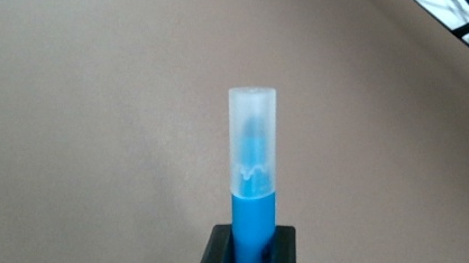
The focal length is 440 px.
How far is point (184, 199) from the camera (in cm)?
30.9
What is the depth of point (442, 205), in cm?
31.4
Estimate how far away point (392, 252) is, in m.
0.294
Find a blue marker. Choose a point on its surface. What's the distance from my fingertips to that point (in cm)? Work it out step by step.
Where the fingertips would meet: pixel (256, 254), depth: about 16.4 cm
Blue marker: pixel (251, 105), depth: about 14.4 cm
Ahead = object depth - fingertip depth = 14.4 - 16.4 = -2.0 cm
Right of the fingertips: about 0.0 cm
Down from the fingertips: about -5.7 cm
Distance = sqrt(ahead^2 + right^2 + down^2) = sqrt((-2.0)^2 + 0.0^2 + (-5.7)^2) = 6.0 cm
